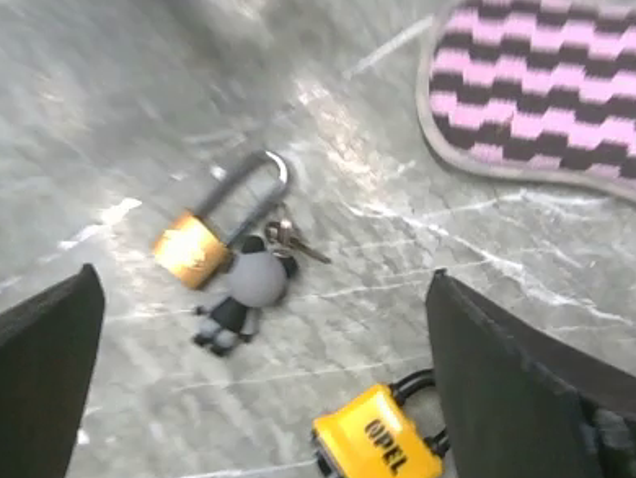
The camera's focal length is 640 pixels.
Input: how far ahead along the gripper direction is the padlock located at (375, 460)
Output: 0.3 inches
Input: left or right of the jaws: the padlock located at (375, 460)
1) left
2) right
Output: 2) right
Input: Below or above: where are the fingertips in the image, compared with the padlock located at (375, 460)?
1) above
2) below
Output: 1) above
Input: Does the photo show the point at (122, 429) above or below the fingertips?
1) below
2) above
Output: 1) below
